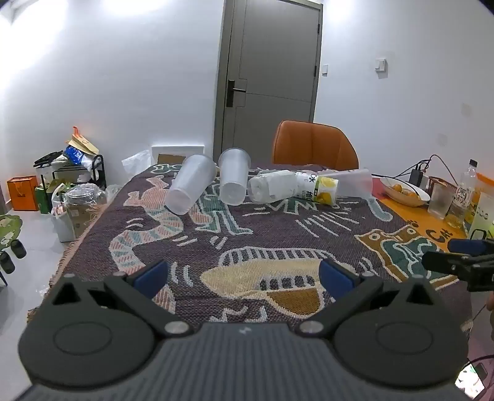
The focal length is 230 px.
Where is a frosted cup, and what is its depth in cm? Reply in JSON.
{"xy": [191, 188], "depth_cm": 40.2}
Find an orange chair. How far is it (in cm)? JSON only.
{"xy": [312, 145], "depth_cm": 103.4}
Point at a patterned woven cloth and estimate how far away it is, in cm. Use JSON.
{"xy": [277, 234], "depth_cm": 38.0}
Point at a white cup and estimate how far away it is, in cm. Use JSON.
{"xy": [271, 186], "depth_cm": 43.8}
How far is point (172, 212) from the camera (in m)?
0.413
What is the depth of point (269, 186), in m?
0.433
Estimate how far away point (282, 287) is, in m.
0.269
